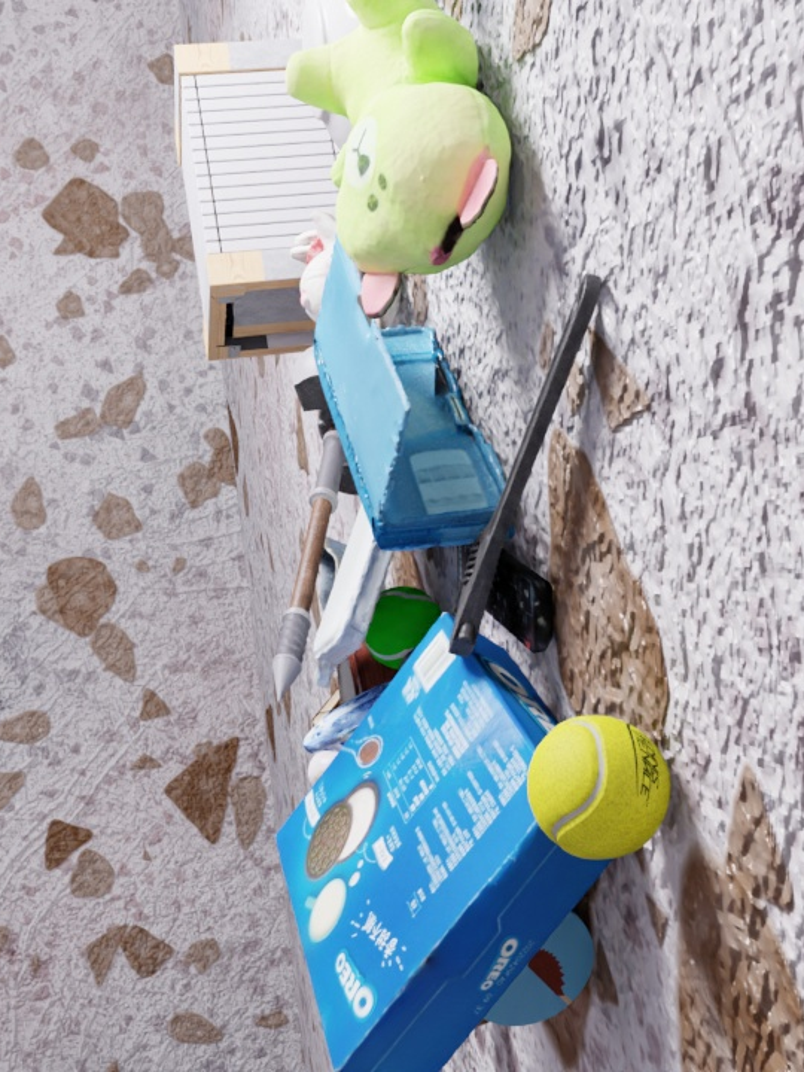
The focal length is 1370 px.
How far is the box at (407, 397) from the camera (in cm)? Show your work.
Edges: (334, 246), (465, 546)
Actual size ≈ 21.2 cm
Size in pixels = √((465 - 334)² + (546 - 246)²) = 327 px
Distance from the camera = focal length · actual size / size in pixels = 1370 · 21.2 / 327 = 88.8 cm
